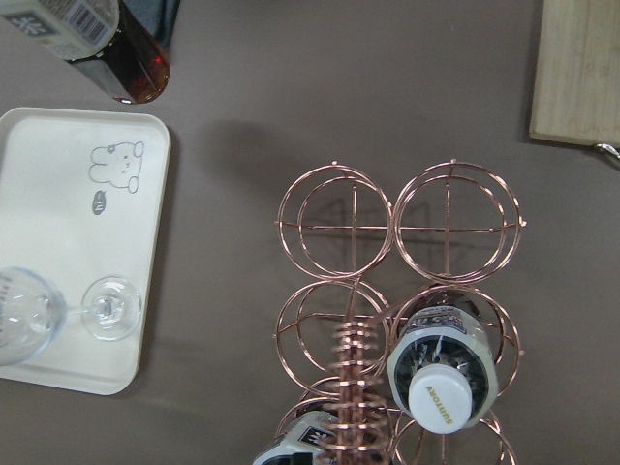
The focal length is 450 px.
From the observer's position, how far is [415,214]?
17.92 inches

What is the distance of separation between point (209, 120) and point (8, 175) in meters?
0.244

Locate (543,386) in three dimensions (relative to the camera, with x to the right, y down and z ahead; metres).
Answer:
(0.218, 0.141, 0.420)

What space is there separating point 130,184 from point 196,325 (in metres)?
0.172

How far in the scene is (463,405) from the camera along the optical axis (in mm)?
251

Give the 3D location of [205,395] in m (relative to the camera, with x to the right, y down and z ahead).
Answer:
(-0.106, 0.163, 0.457)

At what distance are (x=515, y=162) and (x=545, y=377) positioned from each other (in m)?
0.208

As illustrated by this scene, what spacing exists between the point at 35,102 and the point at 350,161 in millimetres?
376

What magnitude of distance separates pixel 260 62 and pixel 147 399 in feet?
1.243

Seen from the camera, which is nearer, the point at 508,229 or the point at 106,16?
the point at 106,16

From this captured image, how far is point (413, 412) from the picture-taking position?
25.8cm

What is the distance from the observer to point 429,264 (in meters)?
0.447

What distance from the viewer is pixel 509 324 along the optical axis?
16.94 inches

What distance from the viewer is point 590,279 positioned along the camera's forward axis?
427 millimetres

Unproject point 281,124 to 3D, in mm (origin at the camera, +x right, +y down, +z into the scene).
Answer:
(-31, -119, 486)

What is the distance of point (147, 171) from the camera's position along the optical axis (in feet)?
1.621

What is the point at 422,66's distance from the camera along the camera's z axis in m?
0.474

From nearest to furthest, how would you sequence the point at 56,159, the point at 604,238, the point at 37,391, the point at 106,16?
the point at 106,16
the point at 604,238
the point at 37,391
the point at 56,159

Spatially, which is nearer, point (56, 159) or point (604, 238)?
point (604, 238)

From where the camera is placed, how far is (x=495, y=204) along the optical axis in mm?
445

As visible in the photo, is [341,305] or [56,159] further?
[56,159]

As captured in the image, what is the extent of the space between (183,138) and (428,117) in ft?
0.868

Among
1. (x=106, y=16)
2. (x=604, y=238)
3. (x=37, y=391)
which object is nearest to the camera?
(x=106, y=16)
